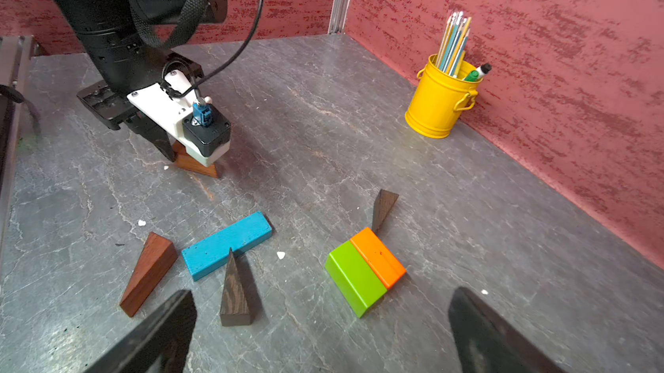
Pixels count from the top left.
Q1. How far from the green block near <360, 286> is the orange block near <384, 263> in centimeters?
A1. 3.7 cm

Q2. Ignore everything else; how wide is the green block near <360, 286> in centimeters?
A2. 3.7 cm

